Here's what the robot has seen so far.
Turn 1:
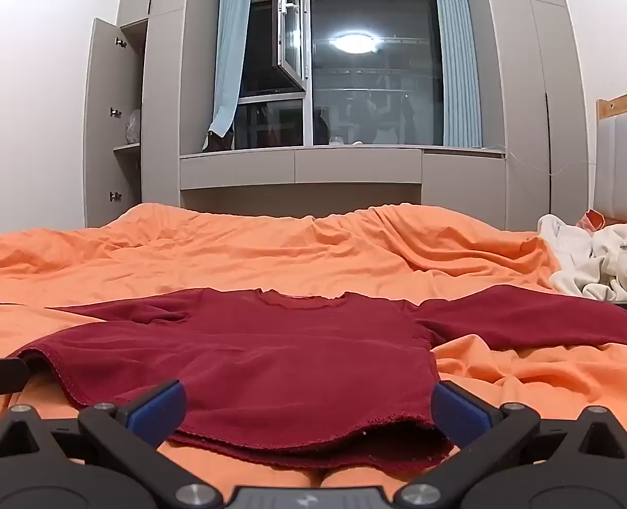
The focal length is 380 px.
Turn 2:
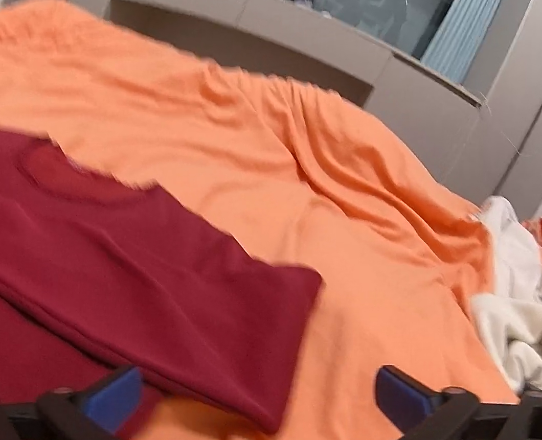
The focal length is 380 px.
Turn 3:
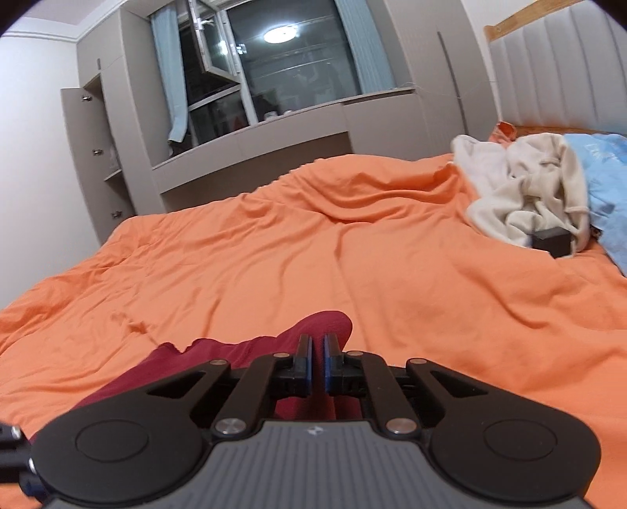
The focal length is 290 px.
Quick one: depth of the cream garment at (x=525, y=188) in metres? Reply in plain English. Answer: The distance between the camera and the cream garment at (x=525, y=188) comes out to 0.41 metres.
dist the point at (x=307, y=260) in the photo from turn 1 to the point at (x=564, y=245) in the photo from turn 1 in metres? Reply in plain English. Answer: A straight line from the point at (x=307, y=260) in the photo from turn 1 to the point at (x=564, y=245) in the photo from turn 1 would be 0.70 metres long.
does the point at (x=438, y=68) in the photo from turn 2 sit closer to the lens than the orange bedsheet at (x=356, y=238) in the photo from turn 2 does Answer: no
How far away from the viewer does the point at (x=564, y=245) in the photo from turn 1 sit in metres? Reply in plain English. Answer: Relative to the camera, the point at (x=564, y=245) in the photo from turn 1 sits at a depth of 0.85 metres.
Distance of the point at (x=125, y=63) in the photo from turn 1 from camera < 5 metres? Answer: yes
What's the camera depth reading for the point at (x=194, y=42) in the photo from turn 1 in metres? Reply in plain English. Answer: The image puts the point at (x=194, y=42) in the photo from turn 1 at a depth of 2.15 metres.
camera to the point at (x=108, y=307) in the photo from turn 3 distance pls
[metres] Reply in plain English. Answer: The point at (x=108, y=307) in the photo from turn 3 sits 0.64 metres from the camera.
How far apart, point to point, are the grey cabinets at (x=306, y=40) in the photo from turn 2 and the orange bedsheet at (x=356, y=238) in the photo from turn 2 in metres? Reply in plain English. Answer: The Euclidean distance from the grey cabinets at (x=306, y=40) in the photo from turn 2 to the orange bedsheet at (x=356, y=238) in the photo from turn 2 measures 1.34 metres.
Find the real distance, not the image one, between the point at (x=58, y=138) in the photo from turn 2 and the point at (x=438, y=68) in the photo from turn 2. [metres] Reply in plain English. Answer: Going straight from the point at (x=58, y=138) in the photo from turn 2 to the point at (x=438, y=68) in the photo from turn 2 covers 2.01 metres.
